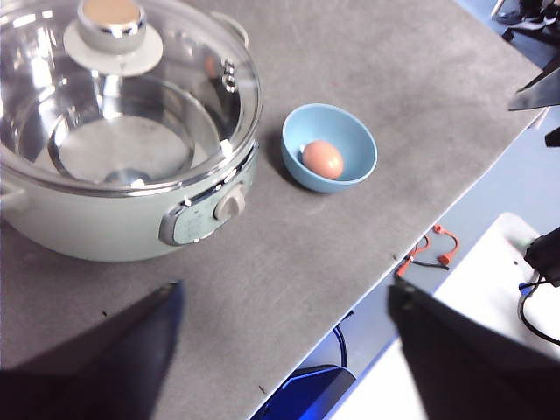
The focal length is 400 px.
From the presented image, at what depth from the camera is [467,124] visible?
63.1 centimetres

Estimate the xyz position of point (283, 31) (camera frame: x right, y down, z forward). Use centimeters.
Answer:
(-0.5, -28.5, 63.5)

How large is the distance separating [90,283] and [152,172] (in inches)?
4.81

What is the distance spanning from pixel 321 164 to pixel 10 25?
31.8 cm

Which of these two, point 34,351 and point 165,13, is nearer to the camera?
point 34,351

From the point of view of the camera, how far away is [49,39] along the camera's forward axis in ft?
1.155

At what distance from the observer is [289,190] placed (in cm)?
48.1

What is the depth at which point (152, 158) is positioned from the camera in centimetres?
41.9

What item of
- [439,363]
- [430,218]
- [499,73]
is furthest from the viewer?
[499,73]

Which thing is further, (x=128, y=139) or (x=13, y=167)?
(x=128, y=139)

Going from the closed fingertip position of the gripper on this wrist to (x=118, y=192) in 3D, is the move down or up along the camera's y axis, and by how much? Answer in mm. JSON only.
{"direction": "up", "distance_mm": 39}

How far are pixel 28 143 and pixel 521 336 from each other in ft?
2.058

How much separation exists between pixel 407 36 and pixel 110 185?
630 millimetres

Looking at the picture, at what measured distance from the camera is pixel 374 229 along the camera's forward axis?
0.484 meters

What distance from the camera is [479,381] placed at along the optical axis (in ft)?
0.272

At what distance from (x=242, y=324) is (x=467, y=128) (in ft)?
1.543

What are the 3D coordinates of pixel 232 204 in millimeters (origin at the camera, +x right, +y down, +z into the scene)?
(-47, -6, 346)

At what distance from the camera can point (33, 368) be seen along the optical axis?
7.7cm

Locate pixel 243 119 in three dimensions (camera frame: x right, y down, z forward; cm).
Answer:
(-3.8, -8.0, 34.9)

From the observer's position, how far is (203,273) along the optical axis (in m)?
0.402

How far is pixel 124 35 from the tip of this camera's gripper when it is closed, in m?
0.242

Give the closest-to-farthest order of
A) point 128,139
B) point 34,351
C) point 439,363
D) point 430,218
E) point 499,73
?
point 439,363
point 34,351
point 128,139
point 430,218
point 499,73

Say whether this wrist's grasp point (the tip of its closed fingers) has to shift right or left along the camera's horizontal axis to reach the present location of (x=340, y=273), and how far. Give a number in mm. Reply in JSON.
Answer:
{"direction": "right", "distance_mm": 61}

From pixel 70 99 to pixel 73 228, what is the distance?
16.2 centimetres

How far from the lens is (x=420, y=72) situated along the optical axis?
67.2cm

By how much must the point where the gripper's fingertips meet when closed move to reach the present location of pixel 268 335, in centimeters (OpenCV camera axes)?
(-1.8, 9.5, 25.5)

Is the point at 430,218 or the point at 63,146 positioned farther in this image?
the point at 430,218
